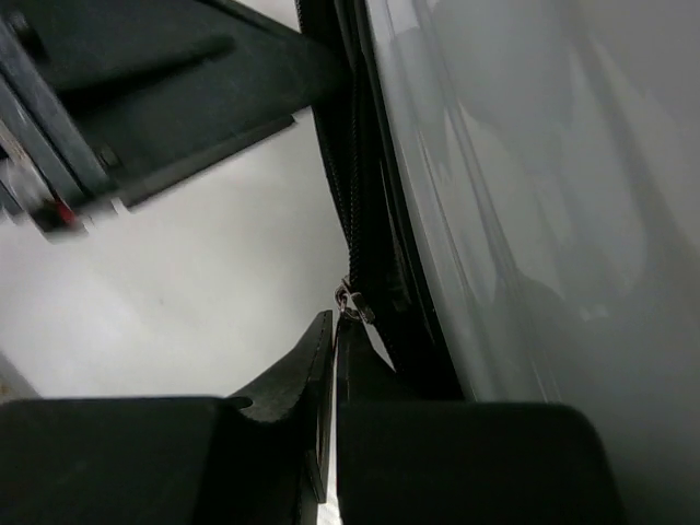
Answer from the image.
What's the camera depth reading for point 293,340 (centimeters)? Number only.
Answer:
24.6
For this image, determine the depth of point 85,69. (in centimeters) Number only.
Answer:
10.3
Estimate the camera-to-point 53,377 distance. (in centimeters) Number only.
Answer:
26.2
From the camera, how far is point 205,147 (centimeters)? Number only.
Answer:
11.7
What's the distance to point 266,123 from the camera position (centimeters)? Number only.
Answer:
12.7
